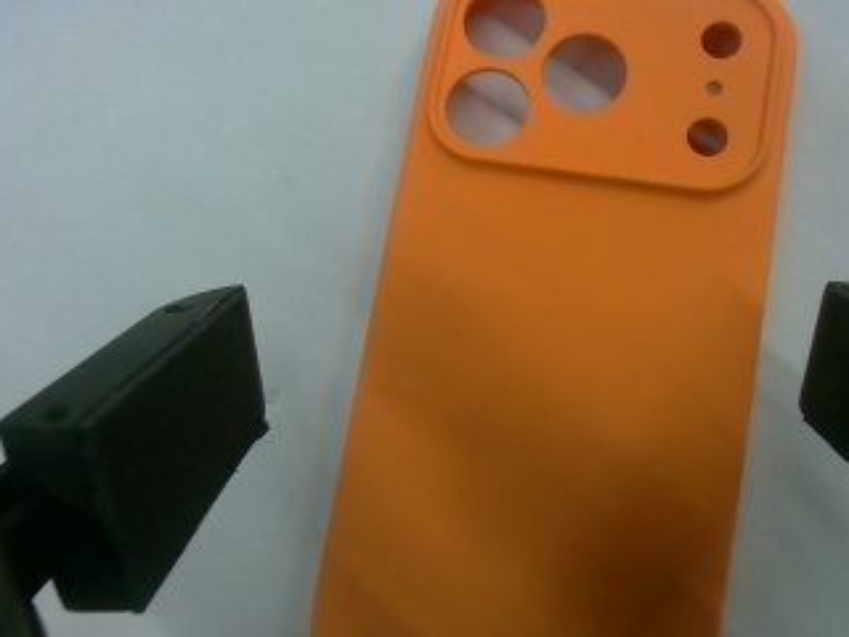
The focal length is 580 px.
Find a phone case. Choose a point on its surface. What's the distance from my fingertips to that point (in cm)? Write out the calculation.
Where the fingertips would meet: at (535, 351), depth ≈ 11.2 cm
Phone case: at (566, 386), depth ≈ 11.1 cm
Forward = object depth − fingertip depth = 11.1 − 11.2 = -0.1 cm
Right of the fingertips ≈ 0.6 cm
Down from the fingertips ≈ 0.7 cm
Straight-line distance = √(forward² + right² + down²) = √((-0.1)² + 0.6² + 0.7²) = 0.9 cm
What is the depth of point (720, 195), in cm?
11.3
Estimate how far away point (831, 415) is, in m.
0.087
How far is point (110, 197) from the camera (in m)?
0.138
